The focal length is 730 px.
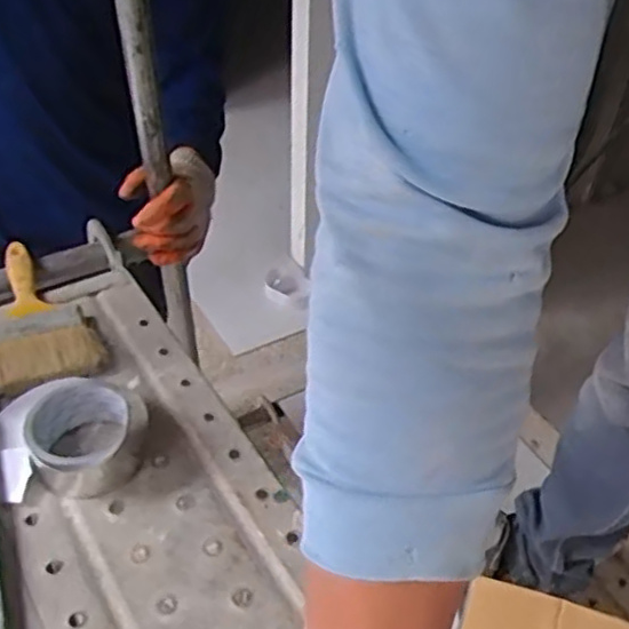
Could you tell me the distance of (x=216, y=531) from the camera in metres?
0.568

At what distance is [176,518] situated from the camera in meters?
0.578

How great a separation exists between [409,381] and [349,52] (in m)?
0.119

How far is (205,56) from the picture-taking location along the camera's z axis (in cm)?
105.1

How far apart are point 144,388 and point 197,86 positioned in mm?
517

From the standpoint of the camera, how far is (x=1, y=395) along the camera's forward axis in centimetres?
65.7

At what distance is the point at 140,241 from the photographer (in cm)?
83.8

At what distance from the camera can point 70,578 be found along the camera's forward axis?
21.46 inches

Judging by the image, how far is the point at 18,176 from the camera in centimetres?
123.6

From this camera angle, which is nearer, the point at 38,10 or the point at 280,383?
the point at 38,10

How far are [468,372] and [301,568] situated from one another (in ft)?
1.104

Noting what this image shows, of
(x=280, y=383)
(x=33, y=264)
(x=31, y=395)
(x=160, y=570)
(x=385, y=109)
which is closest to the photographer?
(x=385, y=109)

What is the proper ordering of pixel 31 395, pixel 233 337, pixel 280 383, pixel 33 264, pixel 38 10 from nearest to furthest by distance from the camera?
pixel 31 395 → pixel 33 264 → pixel 38 10 → pixel 280 383 → pixel 233 337

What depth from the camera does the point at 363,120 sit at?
0.257 m

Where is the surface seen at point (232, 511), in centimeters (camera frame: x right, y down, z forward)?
(-6.7, 16.1, 58.8)

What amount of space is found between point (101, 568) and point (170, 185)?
42.4 cm

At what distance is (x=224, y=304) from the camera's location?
194.1 cm

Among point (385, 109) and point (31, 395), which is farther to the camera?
point (31, 395)

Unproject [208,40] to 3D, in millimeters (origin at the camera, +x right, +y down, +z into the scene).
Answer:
(-147, -385, 1071)

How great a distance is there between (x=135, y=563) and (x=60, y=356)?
0.218 meters

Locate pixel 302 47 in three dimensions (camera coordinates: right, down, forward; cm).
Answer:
(-2.5, -62.5, 176.7)

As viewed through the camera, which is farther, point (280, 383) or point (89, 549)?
point (280, 383)
